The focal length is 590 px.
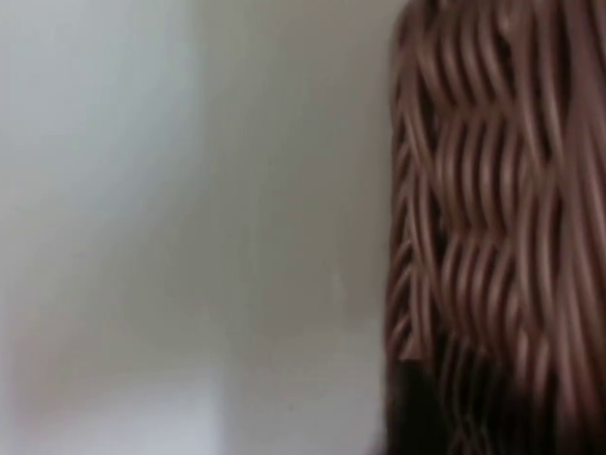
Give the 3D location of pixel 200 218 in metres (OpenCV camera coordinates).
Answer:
(-0.021, -0.002, 0.124)

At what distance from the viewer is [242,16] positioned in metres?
0.125

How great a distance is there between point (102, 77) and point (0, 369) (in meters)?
0.055

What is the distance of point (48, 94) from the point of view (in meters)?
0.105

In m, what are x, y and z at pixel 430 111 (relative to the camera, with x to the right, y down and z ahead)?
(0.027, -0.025, 0.128)

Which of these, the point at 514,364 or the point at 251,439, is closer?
the point at 514,364

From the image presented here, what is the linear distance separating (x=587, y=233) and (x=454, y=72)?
0.141 ft

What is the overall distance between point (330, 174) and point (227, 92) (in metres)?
0.032

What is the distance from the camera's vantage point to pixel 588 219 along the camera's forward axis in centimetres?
9.3

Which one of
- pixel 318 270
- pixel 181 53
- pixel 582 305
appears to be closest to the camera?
pixel 582 305

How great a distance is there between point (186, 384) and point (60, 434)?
1.01 inches

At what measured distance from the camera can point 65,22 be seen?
106mm

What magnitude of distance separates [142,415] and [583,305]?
86 mm

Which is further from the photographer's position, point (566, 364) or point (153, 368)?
point (153, 368)

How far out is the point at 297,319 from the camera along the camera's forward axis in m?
0.140

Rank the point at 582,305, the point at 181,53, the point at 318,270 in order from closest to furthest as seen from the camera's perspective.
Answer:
the point at 582,305
the point at 181,53
the point at 318,270

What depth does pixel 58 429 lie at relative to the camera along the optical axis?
111mm

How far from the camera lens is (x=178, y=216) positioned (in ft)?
0.396

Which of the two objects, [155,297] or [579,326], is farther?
[155,297]

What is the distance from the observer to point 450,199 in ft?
0.398

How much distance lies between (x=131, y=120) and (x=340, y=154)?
5.1 cm

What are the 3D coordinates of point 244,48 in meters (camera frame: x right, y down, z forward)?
(-0.012, -0.038, 0.126)

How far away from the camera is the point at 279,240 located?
13.6cm
